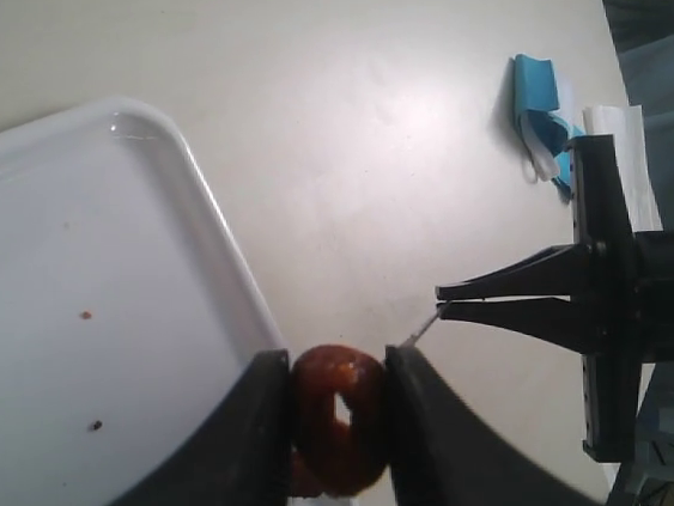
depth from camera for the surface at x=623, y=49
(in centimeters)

It's roughly 200.6 cm from the lens.

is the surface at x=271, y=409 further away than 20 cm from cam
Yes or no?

No.

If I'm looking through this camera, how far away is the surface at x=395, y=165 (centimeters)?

Its depth is about 40.1 cm.

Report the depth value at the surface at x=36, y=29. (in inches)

The camera is 9.2 in from the surface at x=36, y=29.

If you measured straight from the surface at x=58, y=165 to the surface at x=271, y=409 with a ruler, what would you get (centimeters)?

~18.1 cm

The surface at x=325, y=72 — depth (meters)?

Maybe 0.356 m.

